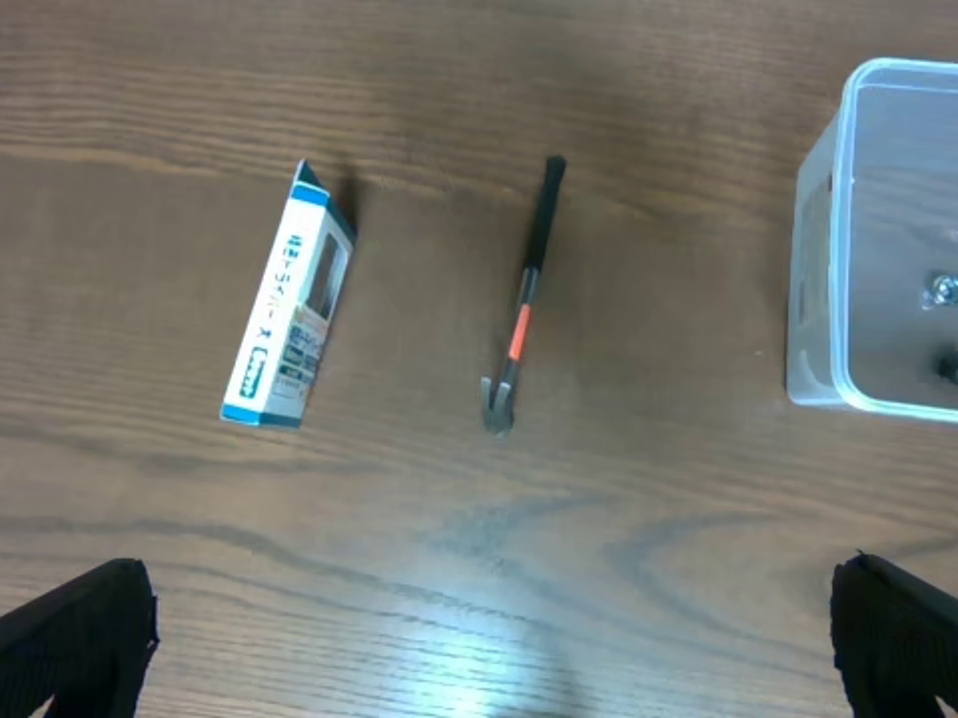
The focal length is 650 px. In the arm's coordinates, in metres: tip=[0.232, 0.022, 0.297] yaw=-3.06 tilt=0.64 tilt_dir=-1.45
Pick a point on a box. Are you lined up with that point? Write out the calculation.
Box: at (292, 316)
Going straight down, the gripper lands at: (523, 508)
Offset right in the image ≈ -0.125 m
Offset up in the image ≈ 0.102 m
Image right, in the arm's axes = (cos(yaw), sin(yaw)) = (cos(-3.06), sin(-3.06)) = (-0.997, -0.082)
Image up, in the arm's axes = (-sin(yaw), cos(yaw)) = (0.082, -0.997)
Move = offset right × image right + offset up × image up = -0.125 × (-0.997, -0.082) + 0.102 × (0.082, -0.997) = (0.133, -0.091) m
Target = tip + move = (0.232, 0.022) + (0.133, -0.091) = (0.365, -0.069) m
Length of the move = √(0.133² + (-0.091)²) = 0.161 m
Lined up (within 0.02 m)? 0.161 ≥ 0.02, so no
